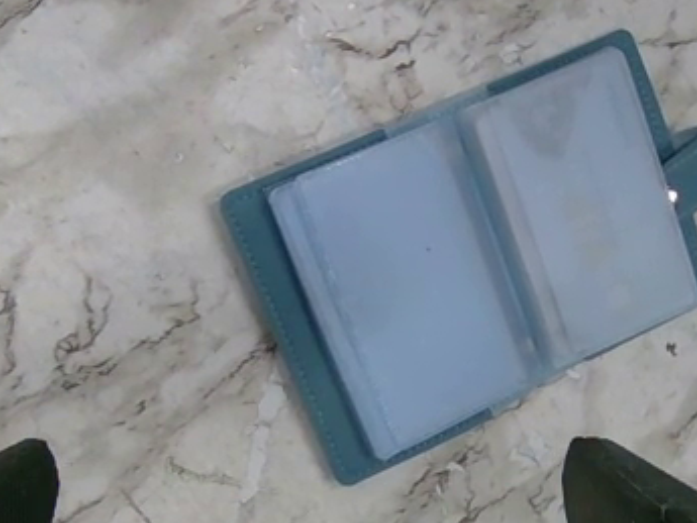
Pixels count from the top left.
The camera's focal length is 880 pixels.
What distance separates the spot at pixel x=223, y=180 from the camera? 28.0cm
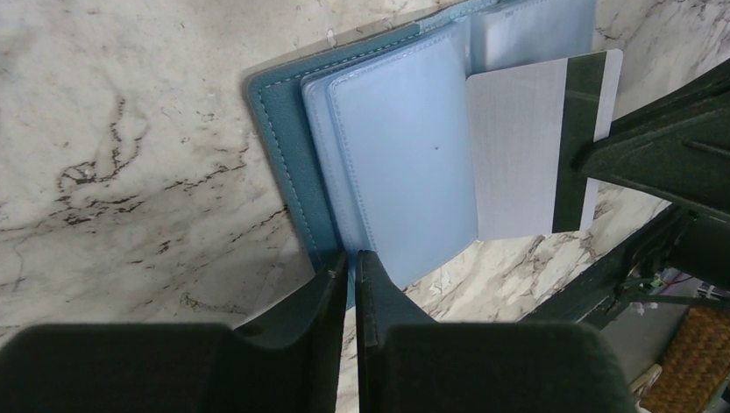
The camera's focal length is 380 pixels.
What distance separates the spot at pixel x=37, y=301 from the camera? 10.1cm
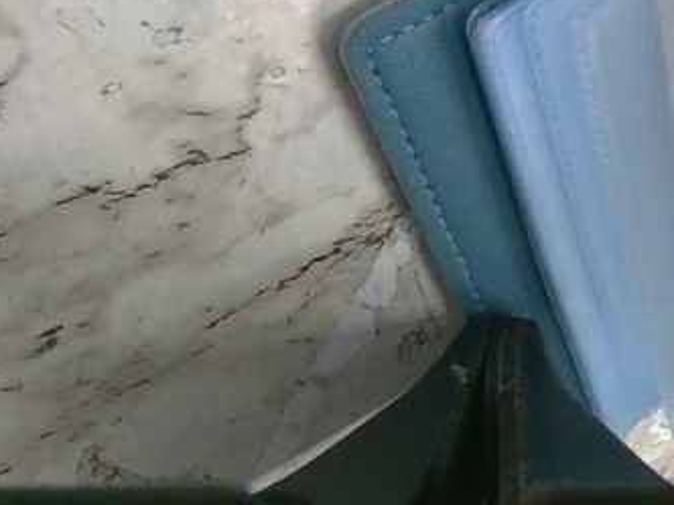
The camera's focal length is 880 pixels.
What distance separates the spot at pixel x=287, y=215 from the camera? 12.4cm
